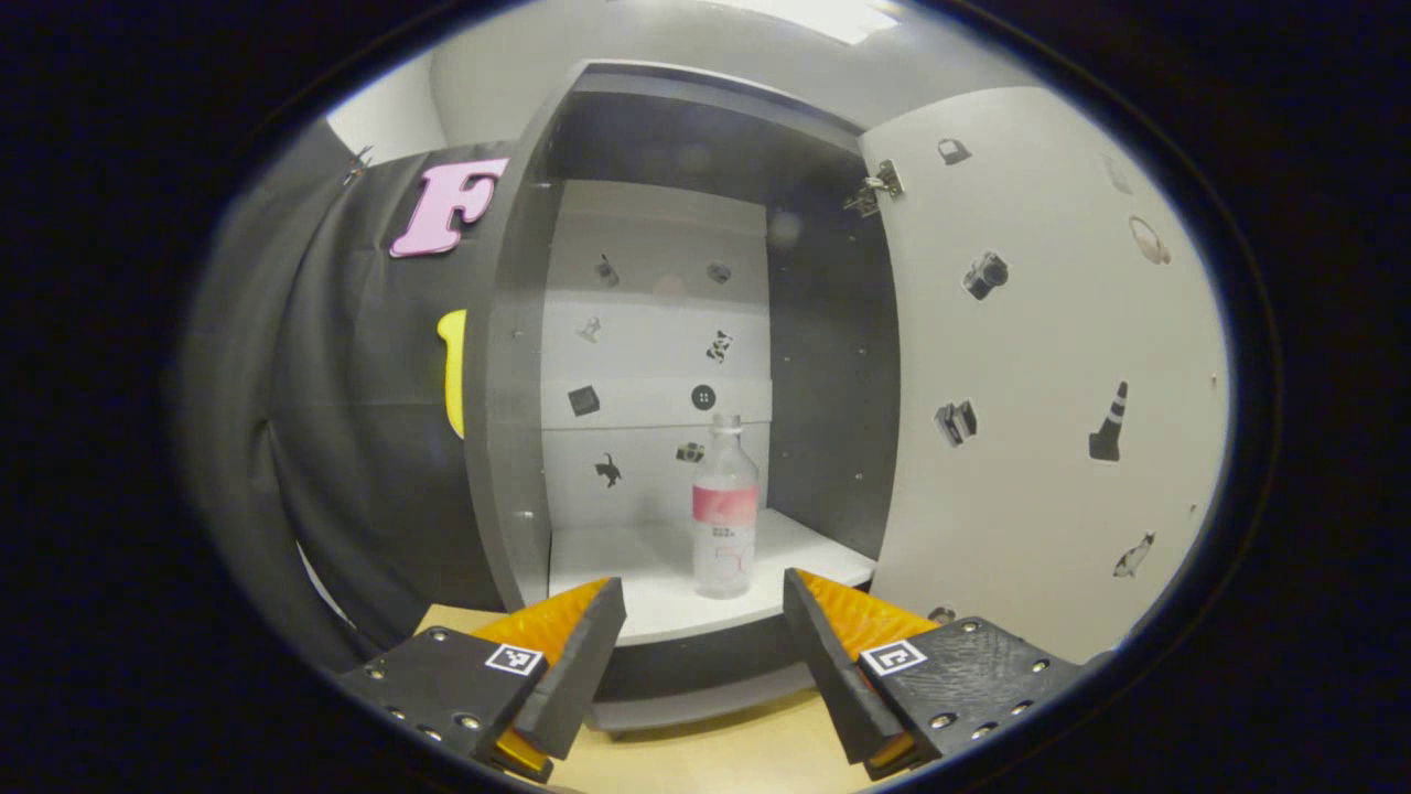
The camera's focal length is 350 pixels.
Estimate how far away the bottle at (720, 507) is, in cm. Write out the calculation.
True span: about 6.2 cm
Edge pixels: (691, 507), (757, 507)
Span in the image = 757 - 691 = 66 px
Depth = focal length * true span / span in the image = 350 * 6.2 / 66 = 32.9 cm
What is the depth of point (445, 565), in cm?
52.9
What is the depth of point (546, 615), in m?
0.10
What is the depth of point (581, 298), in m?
0.48
